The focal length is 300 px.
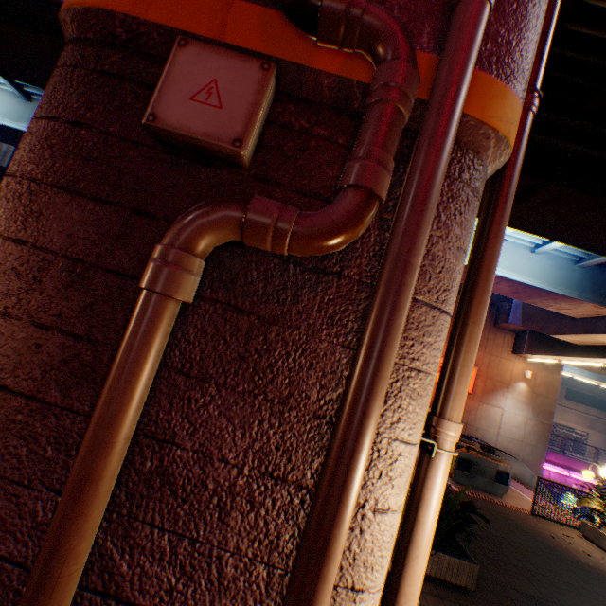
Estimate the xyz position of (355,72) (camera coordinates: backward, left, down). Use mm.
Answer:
(-1883, -327, -1433)

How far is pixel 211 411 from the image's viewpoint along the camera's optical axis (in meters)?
1.68

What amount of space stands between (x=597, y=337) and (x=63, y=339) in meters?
17.3

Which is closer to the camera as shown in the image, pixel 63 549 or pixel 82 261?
pixel 63 549

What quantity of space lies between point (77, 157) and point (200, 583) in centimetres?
251

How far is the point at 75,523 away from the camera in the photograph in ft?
4.25

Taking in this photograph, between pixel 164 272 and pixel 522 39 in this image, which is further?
pixel 522 39

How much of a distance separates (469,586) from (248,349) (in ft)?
19.8

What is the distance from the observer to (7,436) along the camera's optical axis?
165 cm

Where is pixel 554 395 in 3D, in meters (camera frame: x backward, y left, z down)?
(-18.50, -15.35, 5.64)

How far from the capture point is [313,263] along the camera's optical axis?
5.86ft

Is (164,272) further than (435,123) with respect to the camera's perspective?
No

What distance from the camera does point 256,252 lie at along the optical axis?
1793 mm

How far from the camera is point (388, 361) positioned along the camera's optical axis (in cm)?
140

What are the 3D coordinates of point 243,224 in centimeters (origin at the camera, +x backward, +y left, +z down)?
(-148, 29, -38)

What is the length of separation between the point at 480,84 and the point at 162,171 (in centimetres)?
205

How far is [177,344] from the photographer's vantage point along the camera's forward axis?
172cm

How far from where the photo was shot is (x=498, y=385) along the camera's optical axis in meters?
18.5

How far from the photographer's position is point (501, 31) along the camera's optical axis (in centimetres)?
195

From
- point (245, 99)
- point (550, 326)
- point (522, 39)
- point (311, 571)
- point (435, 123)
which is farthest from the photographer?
point (550, 326)

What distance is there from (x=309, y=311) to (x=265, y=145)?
3.52 ft

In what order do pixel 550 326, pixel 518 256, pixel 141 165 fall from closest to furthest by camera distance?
1. pixel 141 165
2. pixel 518 256
3. pixel 550 326

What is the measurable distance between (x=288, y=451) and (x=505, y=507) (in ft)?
37.7
